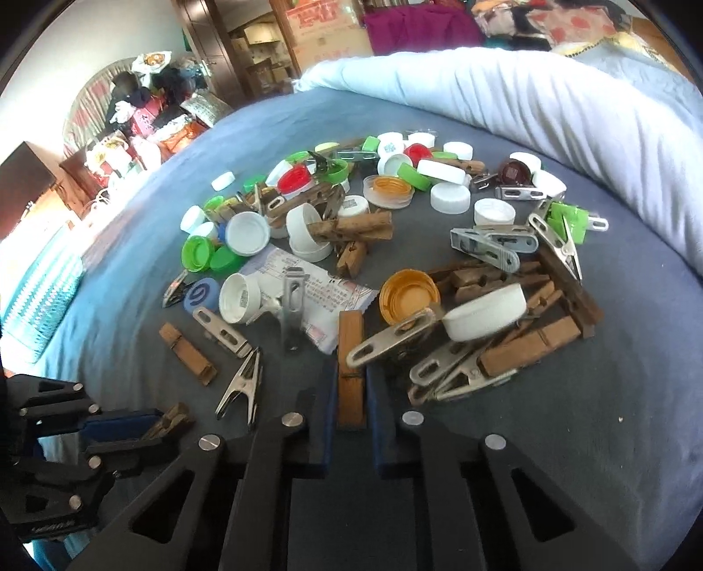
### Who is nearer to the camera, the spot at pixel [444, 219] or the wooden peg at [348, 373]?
the wooden peg at [348, 373]

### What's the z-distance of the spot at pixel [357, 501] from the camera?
88mm

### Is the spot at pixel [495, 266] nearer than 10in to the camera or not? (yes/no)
yes

